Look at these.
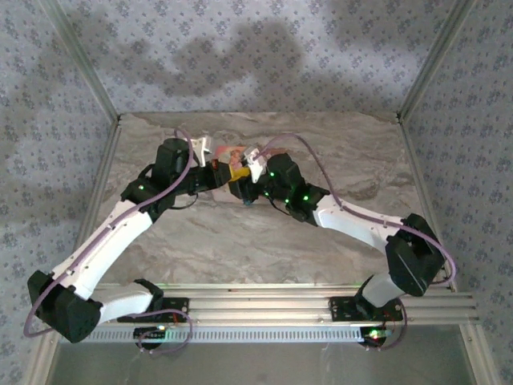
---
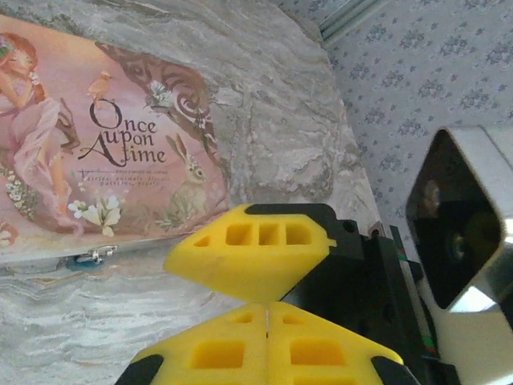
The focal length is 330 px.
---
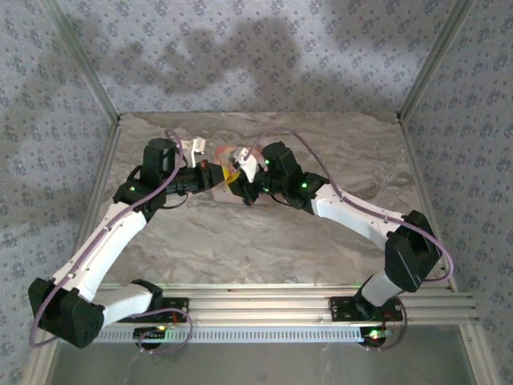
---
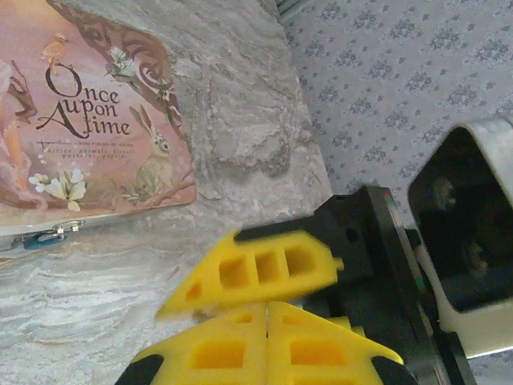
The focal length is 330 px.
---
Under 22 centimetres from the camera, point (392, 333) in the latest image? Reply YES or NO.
YES
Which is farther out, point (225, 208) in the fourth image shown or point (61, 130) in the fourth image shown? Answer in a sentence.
Of the two, point (225, 208) in the fourth image shown and point (61, 130) in the fourth image shown, the farther is point (225, 208) in the fourth image shown.
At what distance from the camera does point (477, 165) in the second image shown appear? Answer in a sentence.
Along the camera's viewing axis, point (477, 165) in the second image shown is 8.5 centimetres out.
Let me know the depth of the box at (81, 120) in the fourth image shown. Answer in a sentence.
From the lens, the box at (81, 120) in the fourth image shown is about 26.2 centimetres away.
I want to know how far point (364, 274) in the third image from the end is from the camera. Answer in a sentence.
Point (364, 274) in the third image from the end lies at roughly 13.5 centimetres from the camera.
